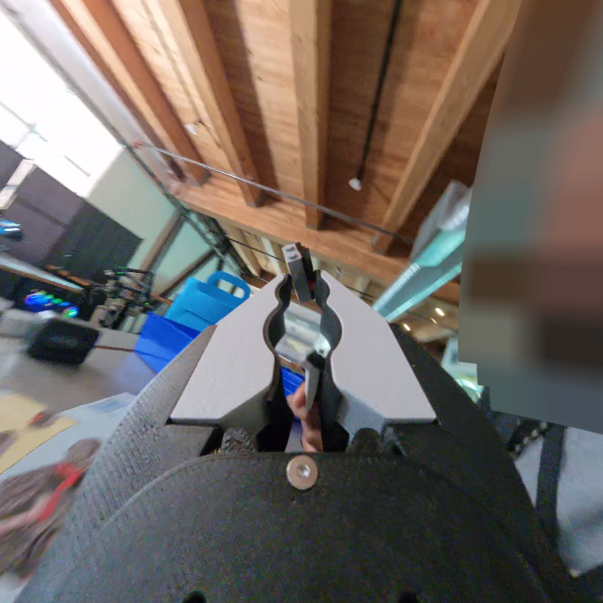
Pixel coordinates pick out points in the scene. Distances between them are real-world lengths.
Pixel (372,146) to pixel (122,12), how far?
They're about 117.0 in apart.

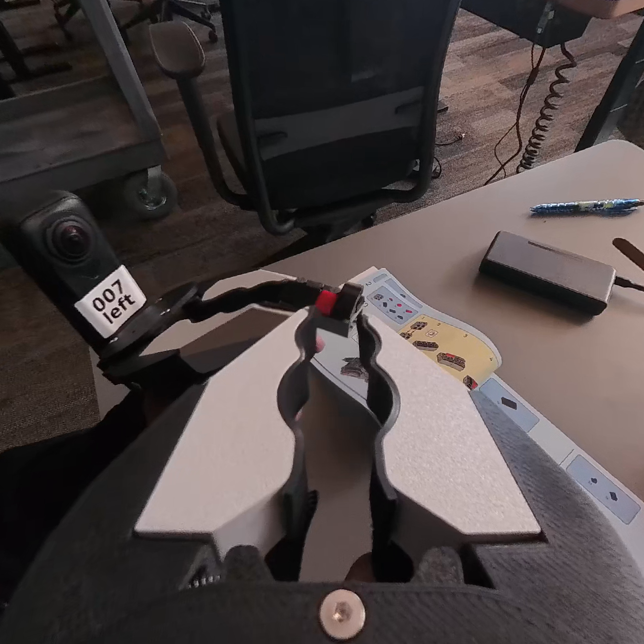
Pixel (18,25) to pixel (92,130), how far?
They're about 97.9 in apart.

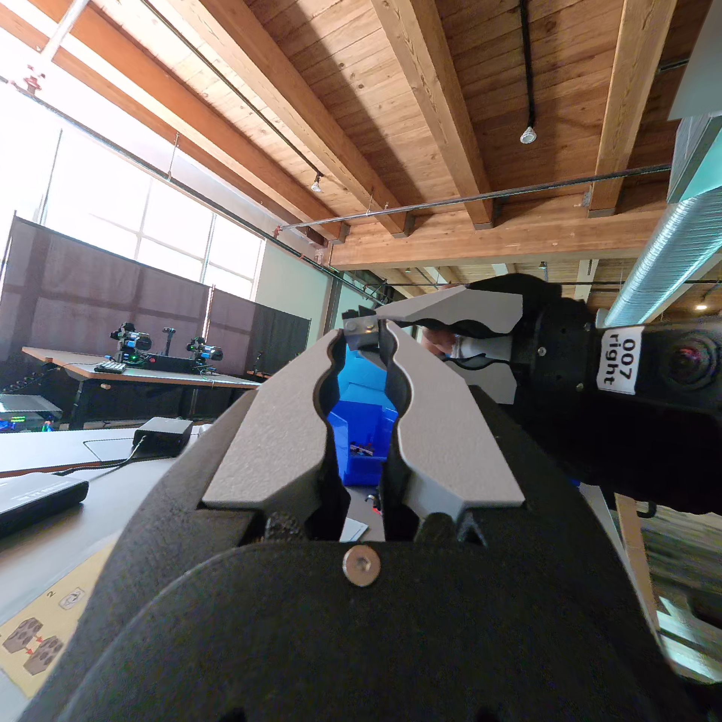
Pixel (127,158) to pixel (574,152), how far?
They're about 172.3 in apart.

